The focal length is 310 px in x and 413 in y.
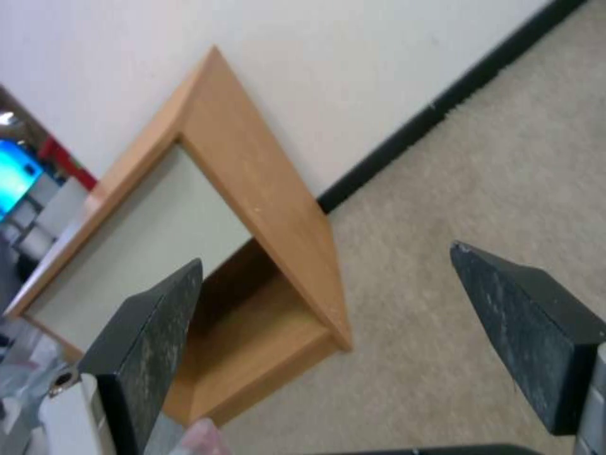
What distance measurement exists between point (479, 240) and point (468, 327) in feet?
0.460

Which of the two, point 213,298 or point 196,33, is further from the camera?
point 213,298

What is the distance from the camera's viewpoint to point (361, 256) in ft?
2.440

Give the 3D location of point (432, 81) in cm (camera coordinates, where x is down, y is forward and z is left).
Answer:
(-28.1, 77.6, -32.2)

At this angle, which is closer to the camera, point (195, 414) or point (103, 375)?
point (103, 375)

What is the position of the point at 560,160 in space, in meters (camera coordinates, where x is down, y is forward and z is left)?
(-0.097, 0.568, -0.476)

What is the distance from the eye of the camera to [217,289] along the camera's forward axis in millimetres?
901

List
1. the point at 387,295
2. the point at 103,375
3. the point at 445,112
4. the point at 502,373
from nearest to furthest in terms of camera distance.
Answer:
the point at 103,375
the point at 502,373
the point at 387,295
the point at 445,112

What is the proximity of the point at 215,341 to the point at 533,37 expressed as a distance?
3.183 feet

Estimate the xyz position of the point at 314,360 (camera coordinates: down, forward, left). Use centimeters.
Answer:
(20.7, 65.5, -2.2)

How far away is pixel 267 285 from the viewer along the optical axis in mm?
767

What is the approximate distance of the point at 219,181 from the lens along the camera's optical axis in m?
0.421

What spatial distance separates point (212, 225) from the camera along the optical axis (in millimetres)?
461

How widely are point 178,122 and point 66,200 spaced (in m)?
0.931

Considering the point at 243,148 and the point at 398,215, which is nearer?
the point at 243,148

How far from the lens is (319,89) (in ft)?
2.470

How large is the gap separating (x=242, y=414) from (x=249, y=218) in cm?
41.9

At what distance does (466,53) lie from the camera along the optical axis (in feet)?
2.471

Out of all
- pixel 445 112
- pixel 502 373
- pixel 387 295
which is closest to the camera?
pixel 502 373

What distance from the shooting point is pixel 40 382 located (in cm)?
89.3

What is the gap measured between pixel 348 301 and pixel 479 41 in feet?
1.868

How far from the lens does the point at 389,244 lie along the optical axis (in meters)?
0.713

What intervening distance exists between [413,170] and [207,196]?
55.0 centimetres
